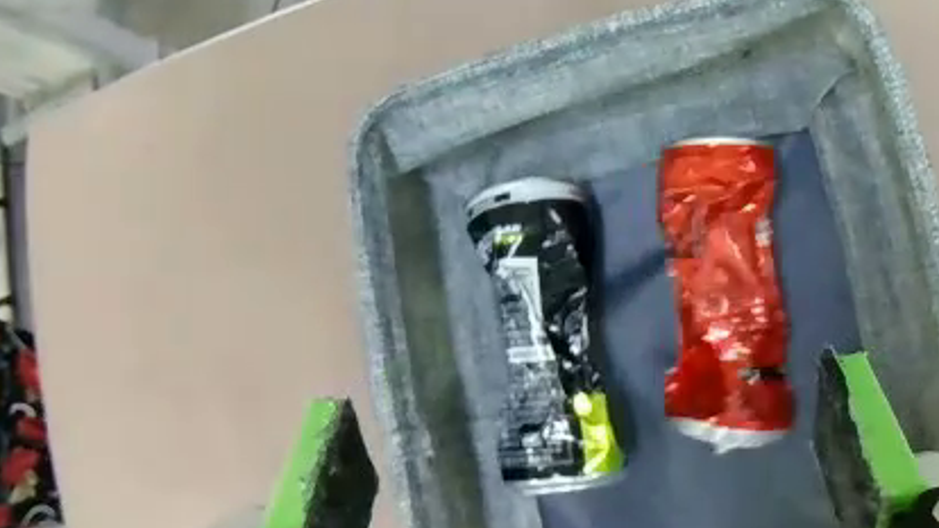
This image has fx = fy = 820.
depth reading for the red can at (726,286) - 12.8 in
real length of the red can at (726,286) - 4.7 in
the red can at (726,286) breadth - 1.7 in
